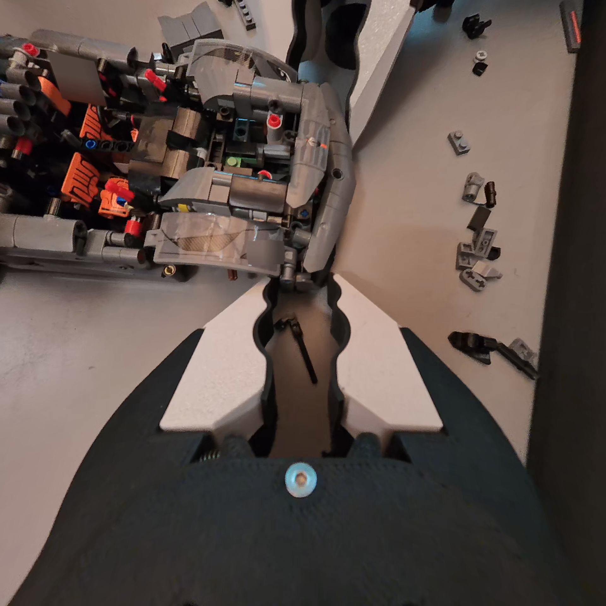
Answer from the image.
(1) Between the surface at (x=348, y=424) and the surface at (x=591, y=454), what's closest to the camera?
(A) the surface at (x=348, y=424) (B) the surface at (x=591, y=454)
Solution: (A) the surface at (x=348, y=424)
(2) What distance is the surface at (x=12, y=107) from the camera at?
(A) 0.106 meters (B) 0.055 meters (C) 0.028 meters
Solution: (A) 0.106 meters
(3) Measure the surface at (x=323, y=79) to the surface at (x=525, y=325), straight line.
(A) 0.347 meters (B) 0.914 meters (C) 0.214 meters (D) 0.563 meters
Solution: (C) 0.214 meters
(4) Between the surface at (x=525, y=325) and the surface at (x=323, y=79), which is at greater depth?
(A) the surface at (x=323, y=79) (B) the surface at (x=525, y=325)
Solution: (A) the surface at (x=323, y=79)
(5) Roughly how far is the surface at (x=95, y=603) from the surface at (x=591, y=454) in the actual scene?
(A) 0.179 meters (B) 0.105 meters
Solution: (A) 0.179 meters
